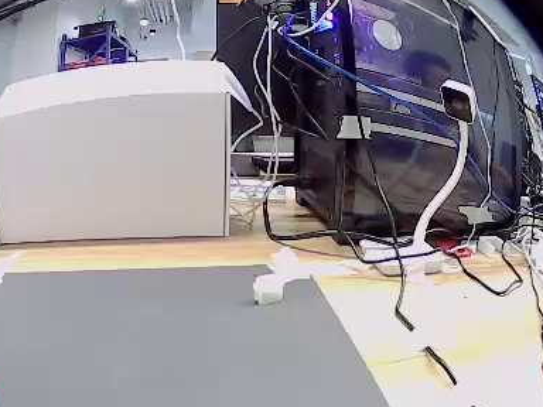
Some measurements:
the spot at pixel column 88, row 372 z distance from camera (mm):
245
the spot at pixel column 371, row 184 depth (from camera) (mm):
519
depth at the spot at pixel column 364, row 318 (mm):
347
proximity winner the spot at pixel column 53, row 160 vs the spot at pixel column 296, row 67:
spot at pixel column 53, row 160
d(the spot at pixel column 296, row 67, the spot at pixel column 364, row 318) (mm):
404
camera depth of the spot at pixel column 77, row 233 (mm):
493
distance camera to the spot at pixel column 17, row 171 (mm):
445
